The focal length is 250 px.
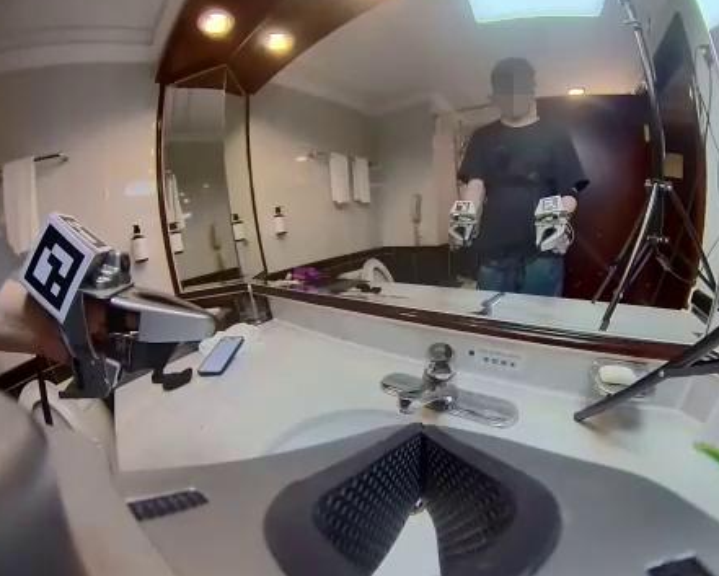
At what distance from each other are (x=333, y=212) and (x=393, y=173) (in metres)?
0.665

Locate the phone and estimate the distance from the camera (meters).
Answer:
[222, 353], 0.694 meters

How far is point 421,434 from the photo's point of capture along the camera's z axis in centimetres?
9.3

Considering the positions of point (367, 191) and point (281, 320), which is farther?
point (367, 191)

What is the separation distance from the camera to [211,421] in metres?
0.448

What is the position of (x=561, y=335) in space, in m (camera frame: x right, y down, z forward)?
(0.324, 0.079, 0.310)

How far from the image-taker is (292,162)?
5.185 ft

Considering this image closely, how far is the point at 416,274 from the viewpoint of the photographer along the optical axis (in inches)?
85.78

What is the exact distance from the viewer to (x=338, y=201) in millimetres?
1810

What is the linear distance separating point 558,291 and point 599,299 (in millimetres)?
215

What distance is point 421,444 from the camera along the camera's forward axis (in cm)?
9.3

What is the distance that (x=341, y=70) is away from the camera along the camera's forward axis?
4.808 ft

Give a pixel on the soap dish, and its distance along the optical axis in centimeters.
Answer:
(612, 377), 22.3 centimeters

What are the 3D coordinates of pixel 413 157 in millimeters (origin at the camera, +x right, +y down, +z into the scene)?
(405, -1095, 1890)

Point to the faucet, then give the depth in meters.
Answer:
(436, 374), 0.363 meters

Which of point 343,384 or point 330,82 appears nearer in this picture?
point 343,384

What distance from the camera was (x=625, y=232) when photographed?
941 mm

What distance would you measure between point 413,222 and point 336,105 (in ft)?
3.758

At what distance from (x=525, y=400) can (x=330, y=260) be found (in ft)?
5.549

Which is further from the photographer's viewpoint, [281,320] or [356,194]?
[356,194]
